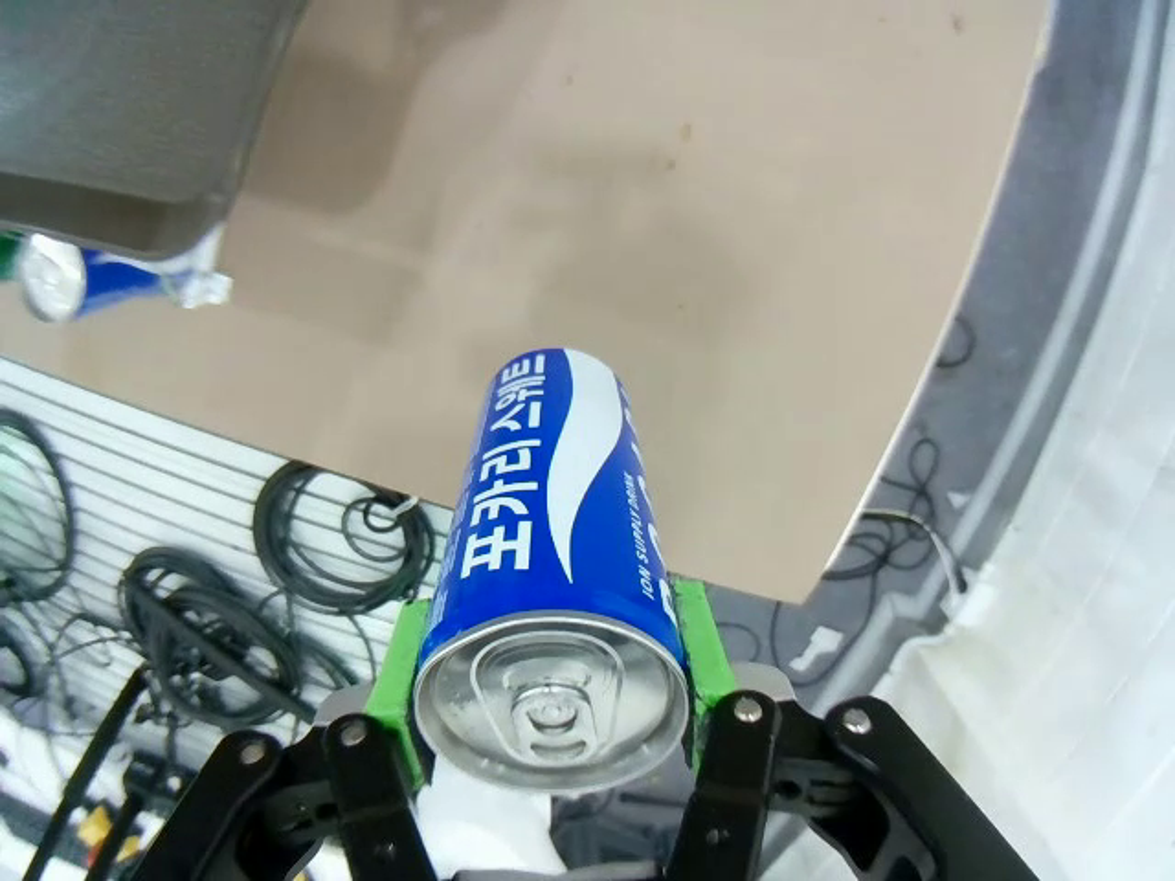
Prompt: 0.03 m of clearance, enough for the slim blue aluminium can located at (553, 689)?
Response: No

